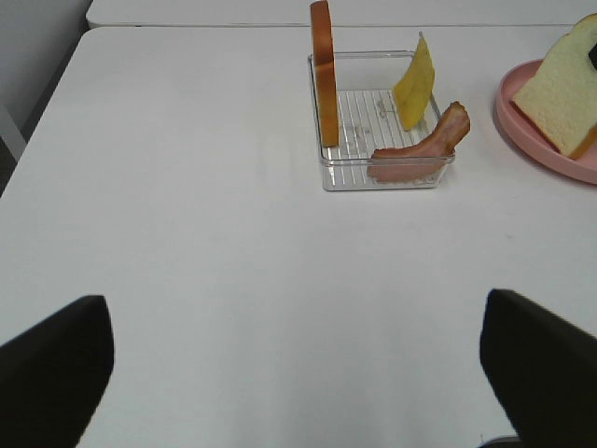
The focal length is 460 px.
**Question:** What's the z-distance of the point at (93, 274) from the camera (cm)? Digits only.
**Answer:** 41.4

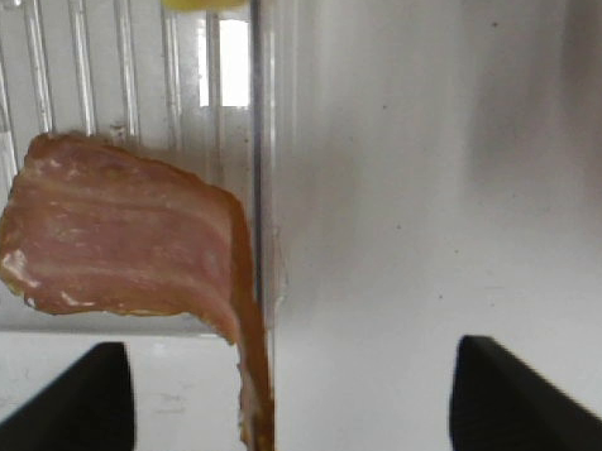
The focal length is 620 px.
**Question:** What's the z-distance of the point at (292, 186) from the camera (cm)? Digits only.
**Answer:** 16.5

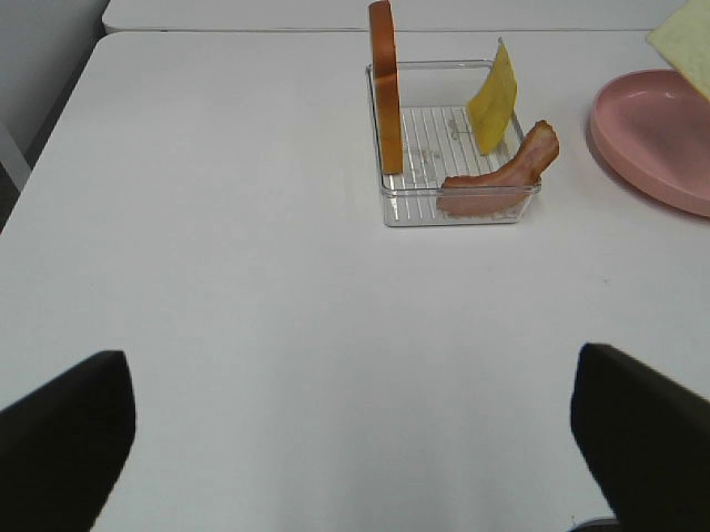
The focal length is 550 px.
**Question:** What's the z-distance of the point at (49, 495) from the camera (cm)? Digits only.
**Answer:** 9.0

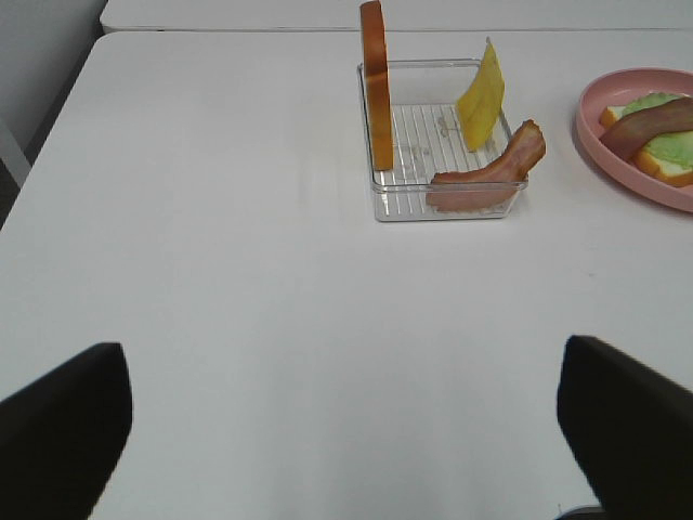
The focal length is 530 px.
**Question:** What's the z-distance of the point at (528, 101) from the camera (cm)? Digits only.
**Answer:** 60.6

